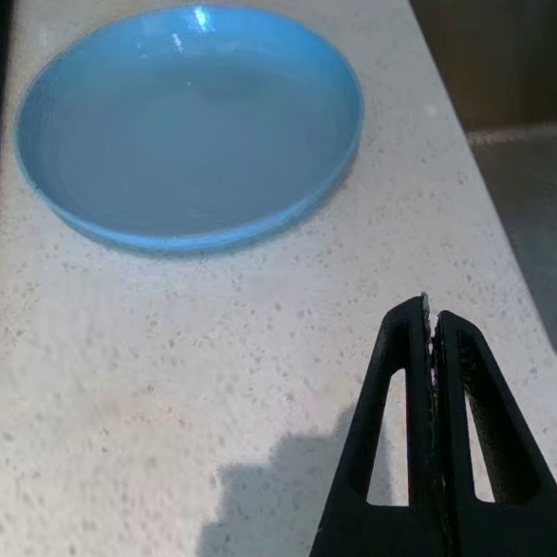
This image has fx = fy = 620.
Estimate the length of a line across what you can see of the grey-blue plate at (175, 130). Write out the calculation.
Real size ≈ 19.7 cm
Edges: (17, 153), (362, 104)
Size in pixels = sqrt((362 - 17)^2 + (153 - 104)^2) = 348 px
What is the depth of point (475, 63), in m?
0.632
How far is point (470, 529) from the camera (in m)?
0.083
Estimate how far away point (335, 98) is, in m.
0.385
